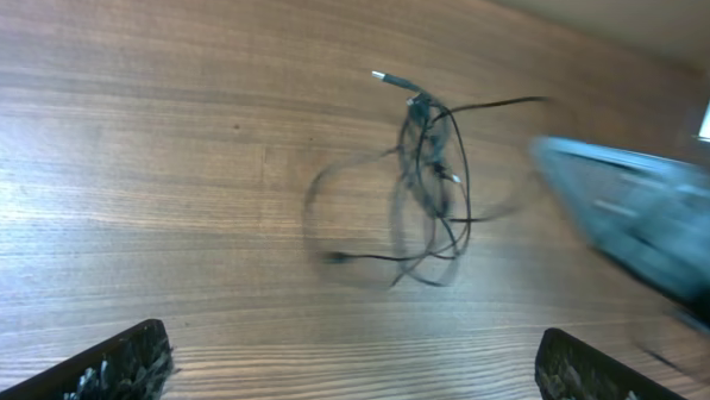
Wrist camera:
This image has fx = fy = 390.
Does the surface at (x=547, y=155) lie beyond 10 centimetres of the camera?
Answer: yes
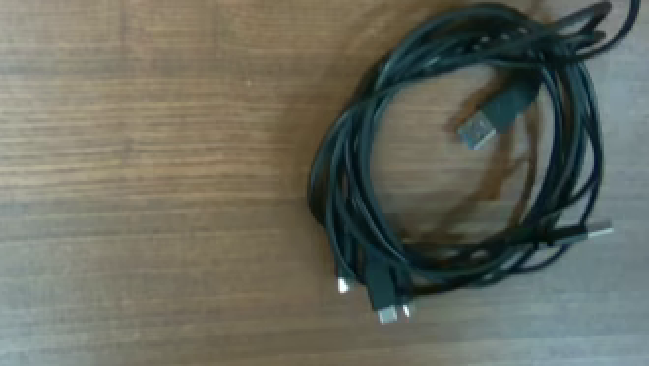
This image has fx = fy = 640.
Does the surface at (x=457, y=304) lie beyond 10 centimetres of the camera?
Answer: yes
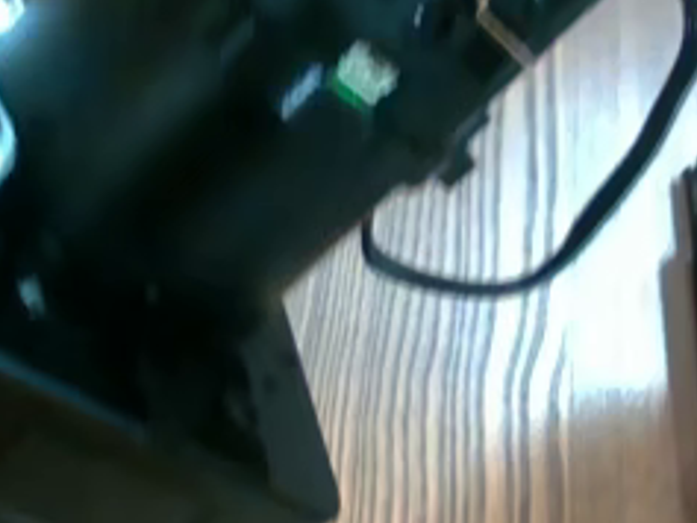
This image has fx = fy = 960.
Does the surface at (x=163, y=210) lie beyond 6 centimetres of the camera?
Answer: yes
